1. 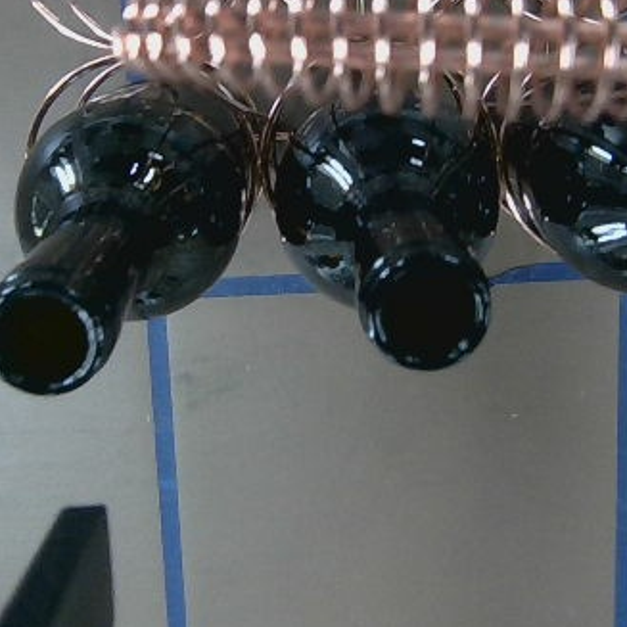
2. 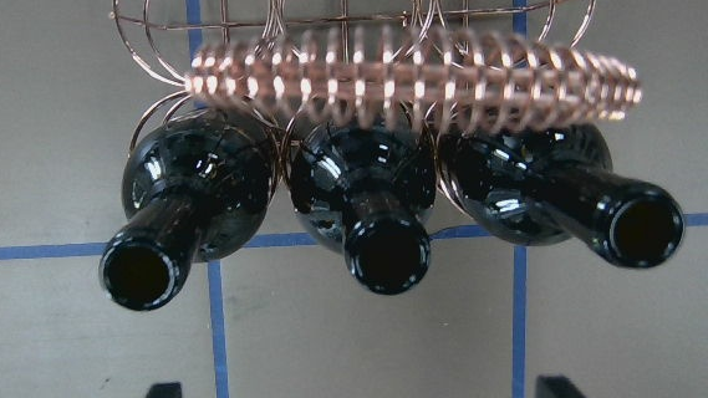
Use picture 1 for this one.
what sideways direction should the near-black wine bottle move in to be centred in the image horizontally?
Right
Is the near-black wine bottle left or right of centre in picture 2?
Left
